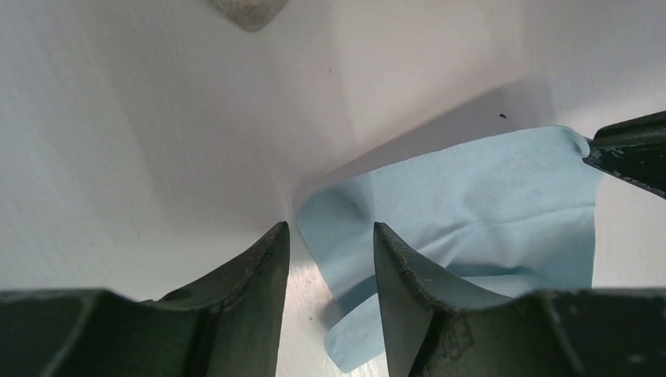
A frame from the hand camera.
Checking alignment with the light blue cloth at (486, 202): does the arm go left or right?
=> right
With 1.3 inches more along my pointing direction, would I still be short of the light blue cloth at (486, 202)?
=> No
